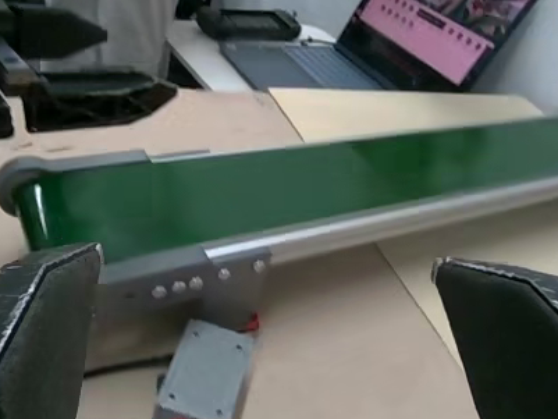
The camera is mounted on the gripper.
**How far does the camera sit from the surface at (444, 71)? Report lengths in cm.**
84.1 centimetres

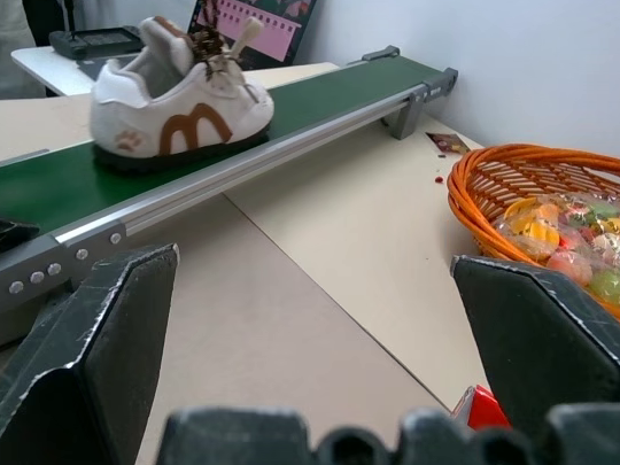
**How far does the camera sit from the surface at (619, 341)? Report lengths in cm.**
6.5 centimetres

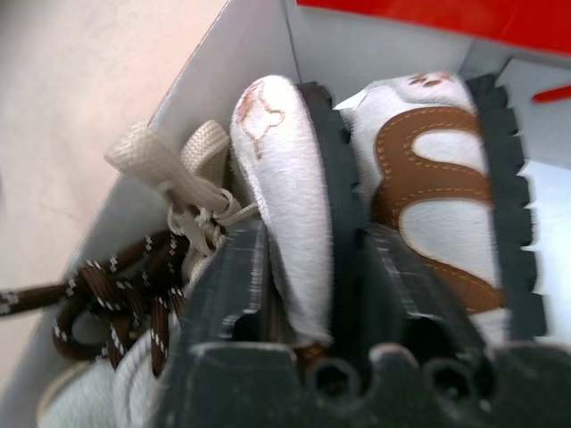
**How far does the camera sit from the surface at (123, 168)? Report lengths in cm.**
8.5 centimetres

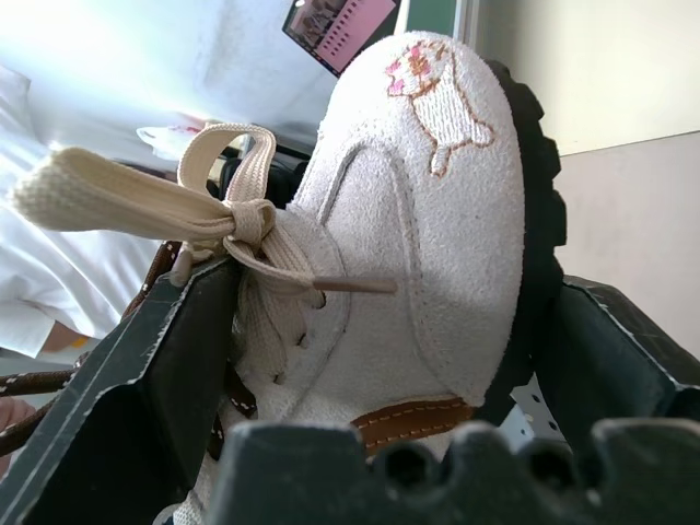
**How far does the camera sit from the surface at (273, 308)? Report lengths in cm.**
8.7 centimetres

